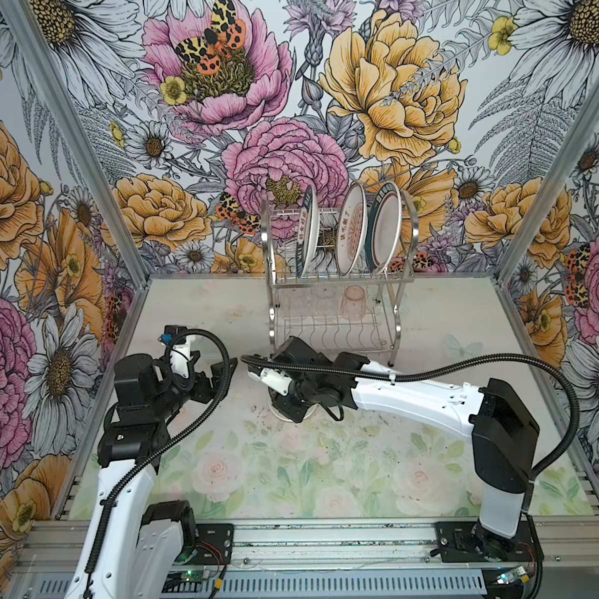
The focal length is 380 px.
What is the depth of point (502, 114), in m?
0.904
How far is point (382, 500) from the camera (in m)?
0.811
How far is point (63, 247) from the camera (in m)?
0.890
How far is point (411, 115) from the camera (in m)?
0.907
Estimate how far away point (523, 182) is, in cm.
104.0
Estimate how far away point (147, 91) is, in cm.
86.3
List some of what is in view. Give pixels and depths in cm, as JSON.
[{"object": "green circuit board", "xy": [191, 575], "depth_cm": 71.5}]
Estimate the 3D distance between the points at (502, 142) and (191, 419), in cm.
103.9
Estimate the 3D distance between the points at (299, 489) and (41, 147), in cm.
92.3
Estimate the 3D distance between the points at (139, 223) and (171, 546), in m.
0.876
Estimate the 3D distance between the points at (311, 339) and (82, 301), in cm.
59.2
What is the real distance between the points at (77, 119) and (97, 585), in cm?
94.5
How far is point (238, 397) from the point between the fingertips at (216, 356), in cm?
23.1
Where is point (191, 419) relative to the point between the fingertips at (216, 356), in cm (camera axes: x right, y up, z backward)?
-9.5, -17.1, -14.7
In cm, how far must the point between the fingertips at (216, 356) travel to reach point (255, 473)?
28.6
